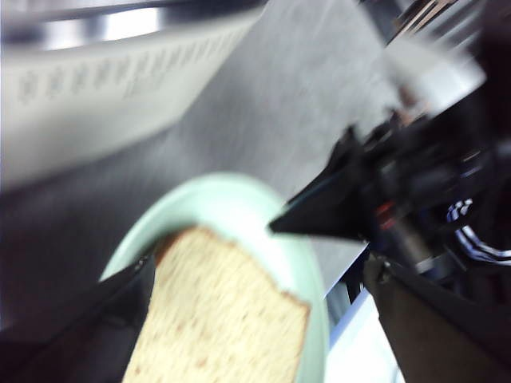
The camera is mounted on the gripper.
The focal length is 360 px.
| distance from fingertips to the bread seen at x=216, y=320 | 4.8 inches |
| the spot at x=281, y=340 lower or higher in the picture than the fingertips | lower |
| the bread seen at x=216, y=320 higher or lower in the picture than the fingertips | lower |
